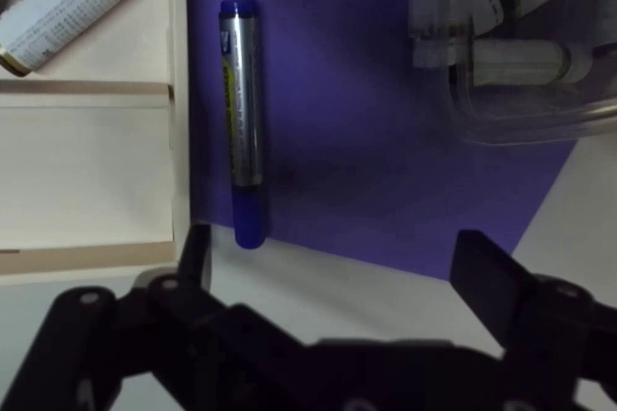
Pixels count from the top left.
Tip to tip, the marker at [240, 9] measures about 128 millimeters.
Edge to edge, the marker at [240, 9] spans 17 millimeters.
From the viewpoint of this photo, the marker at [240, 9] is 207 millimeters away.
